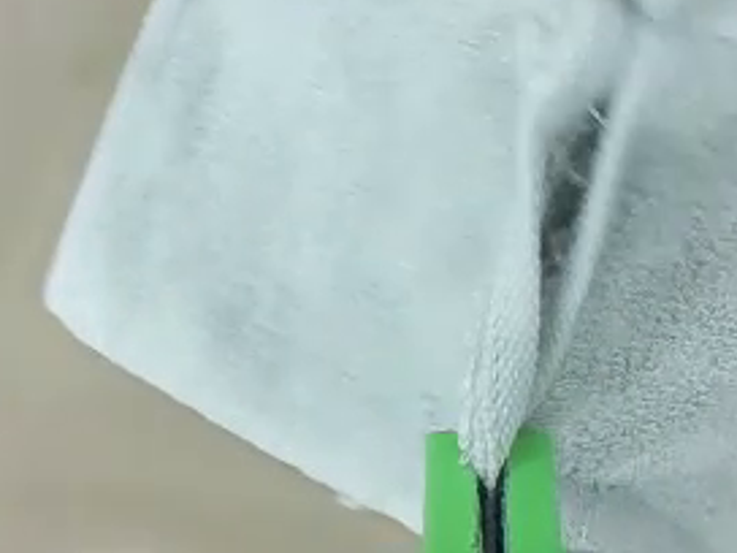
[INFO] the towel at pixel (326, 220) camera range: 25 cm
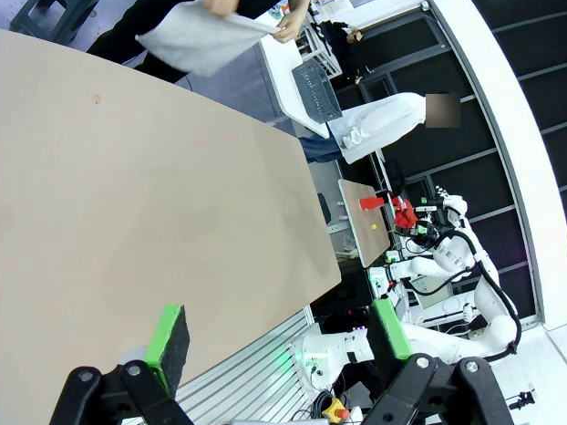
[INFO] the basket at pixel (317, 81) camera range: 151 cm
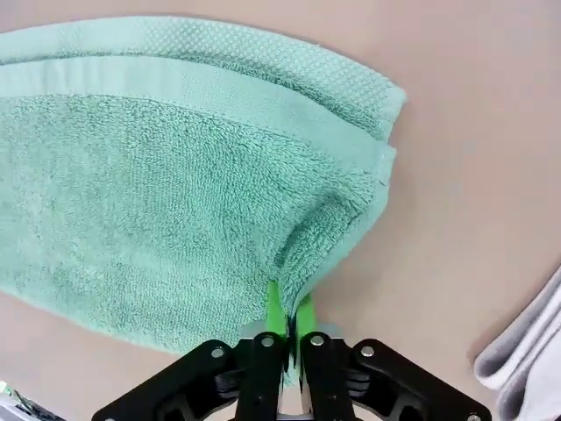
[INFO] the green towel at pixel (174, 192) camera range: 15 cm
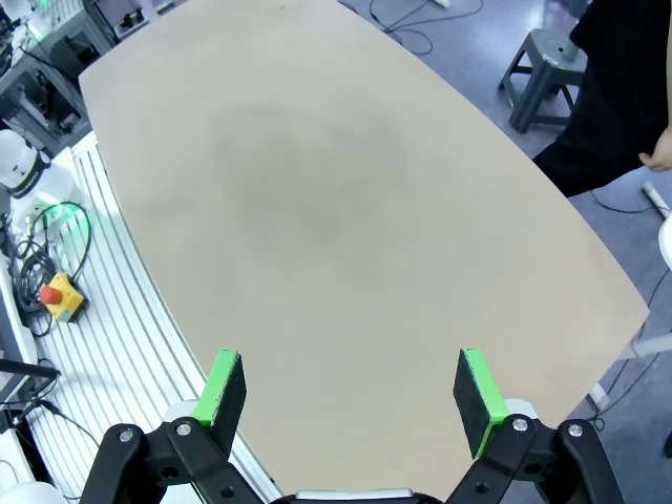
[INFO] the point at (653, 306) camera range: 124 cm
